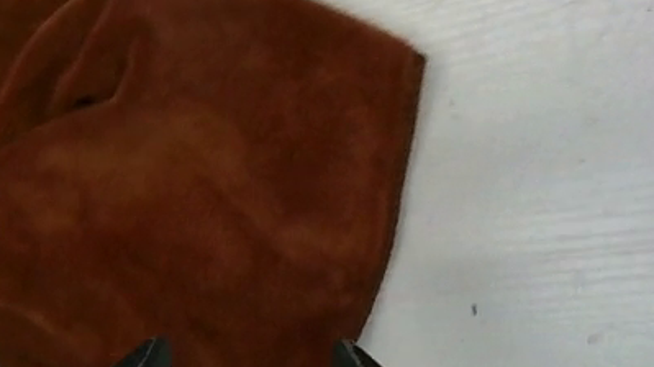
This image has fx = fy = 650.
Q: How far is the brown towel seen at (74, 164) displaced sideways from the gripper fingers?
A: left by 7.1 centimeters
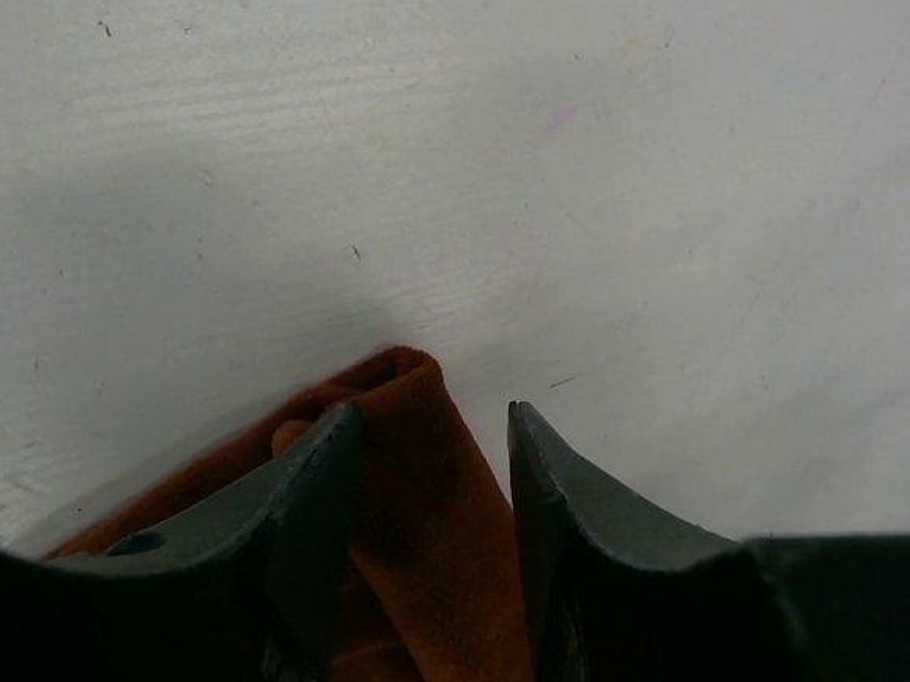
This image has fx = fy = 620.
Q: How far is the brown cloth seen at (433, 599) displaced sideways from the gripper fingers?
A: left by 0.2 centimeters
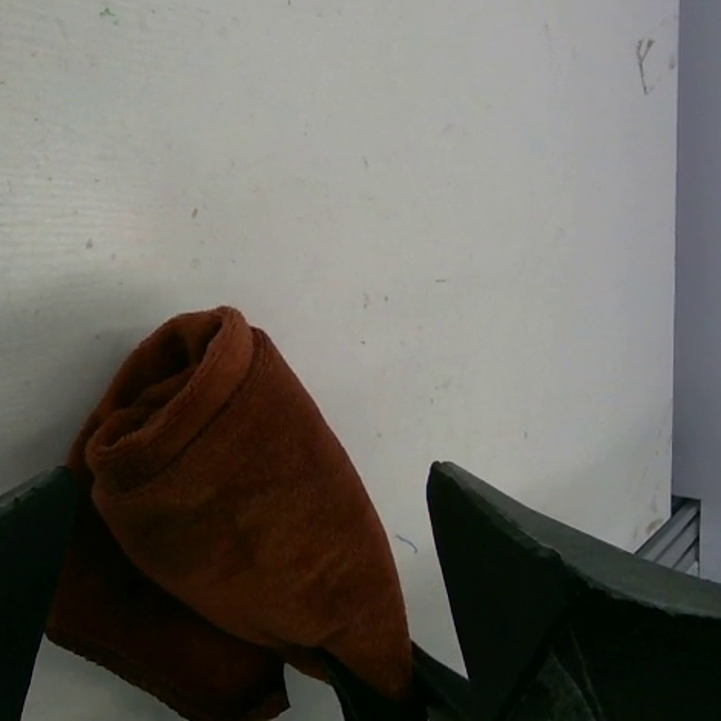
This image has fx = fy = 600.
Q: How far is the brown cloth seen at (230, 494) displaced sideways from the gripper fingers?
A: left by 0.7 centimeters
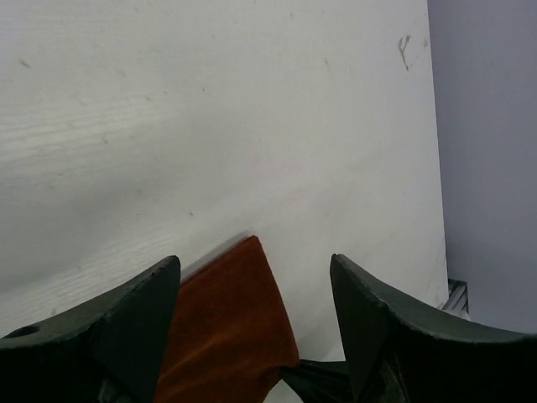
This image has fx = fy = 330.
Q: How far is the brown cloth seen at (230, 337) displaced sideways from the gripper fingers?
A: left by 2.5 centimeters
